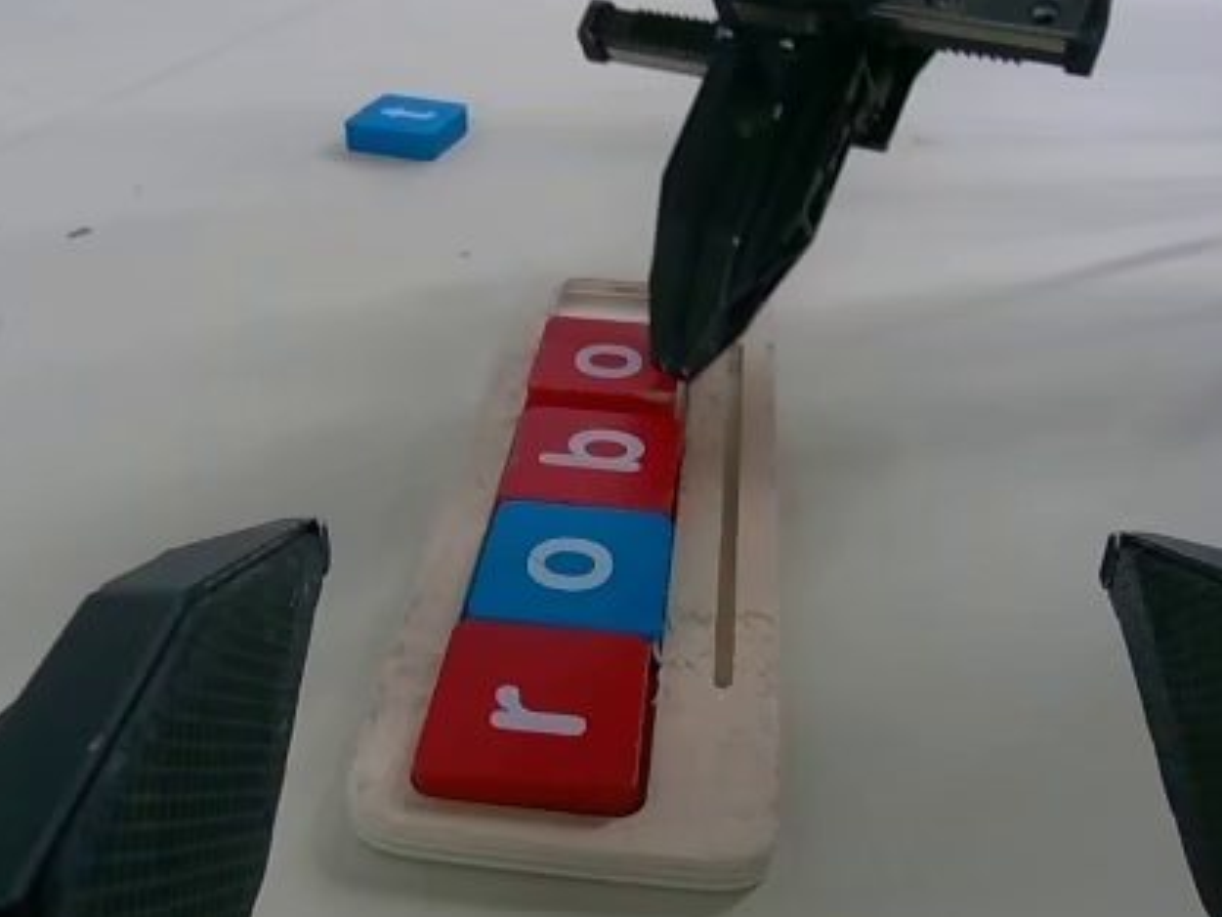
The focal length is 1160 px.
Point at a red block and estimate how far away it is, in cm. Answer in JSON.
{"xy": [537, 722], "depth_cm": 17.2}
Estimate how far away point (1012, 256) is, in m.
0.348
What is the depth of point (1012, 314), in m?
0.319
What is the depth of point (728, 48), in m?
0.229
